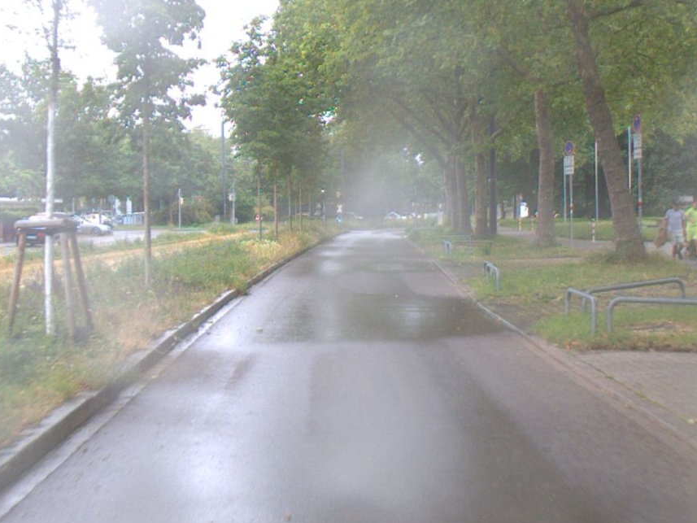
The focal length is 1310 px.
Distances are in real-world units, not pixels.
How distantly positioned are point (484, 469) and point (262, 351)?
22.4ft

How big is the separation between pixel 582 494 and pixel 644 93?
27588mm

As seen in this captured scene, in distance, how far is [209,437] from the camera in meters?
9.08

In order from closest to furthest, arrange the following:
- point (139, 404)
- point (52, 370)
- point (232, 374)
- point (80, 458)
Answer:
point (80, 458) < point (139, 404) < point (52, 370) < point (232, 374)

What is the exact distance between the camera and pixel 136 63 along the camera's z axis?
19594mm

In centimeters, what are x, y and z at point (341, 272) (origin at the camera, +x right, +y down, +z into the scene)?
(-16, 26, 3126)

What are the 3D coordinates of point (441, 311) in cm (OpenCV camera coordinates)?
(146, 74, 2067)

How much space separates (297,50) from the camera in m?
55.4

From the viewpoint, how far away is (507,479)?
7.54 m

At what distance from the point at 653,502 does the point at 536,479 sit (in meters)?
0.73

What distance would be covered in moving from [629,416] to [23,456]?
4.51 m

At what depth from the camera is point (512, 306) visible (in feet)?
70.1

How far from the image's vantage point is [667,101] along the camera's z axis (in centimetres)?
3271

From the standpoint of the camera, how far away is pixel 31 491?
7234 mm

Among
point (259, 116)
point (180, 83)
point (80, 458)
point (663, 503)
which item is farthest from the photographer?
point (259, 116)

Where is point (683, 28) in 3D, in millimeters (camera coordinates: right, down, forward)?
(7949, -5269, 30886)

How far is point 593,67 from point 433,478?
27.4 meters

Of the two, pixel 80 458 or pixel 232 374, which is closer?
pixel 80 458

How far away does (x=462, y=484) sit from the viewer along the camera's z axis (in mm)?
7431

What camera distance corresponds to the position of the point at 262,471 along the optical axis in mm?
7817

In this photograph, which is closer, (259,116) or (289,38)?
(259,116)

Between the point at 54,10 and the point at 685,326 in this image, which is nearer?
the point at 54,10

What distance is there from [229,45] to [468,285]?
1669 centimetres
